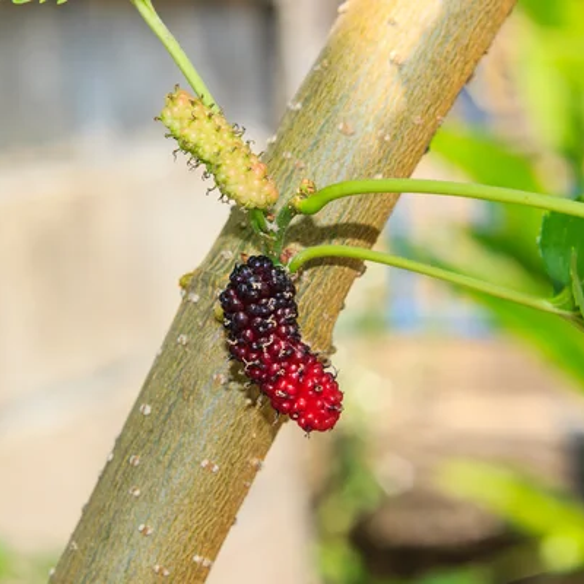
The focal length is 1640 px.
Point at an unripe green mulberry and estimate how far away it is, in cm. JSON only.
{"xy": [219, 151], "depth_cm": 22.9}
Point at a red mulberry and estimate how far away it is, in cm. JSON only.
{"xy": [278, 345], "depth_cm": 23.6}
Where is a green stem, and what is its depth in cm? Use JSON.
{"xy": [428, 272], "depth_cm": 23.0}
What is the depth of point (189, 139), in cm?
22.6
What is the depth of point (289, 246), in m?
0.246
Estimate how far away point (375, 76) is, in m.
0.251
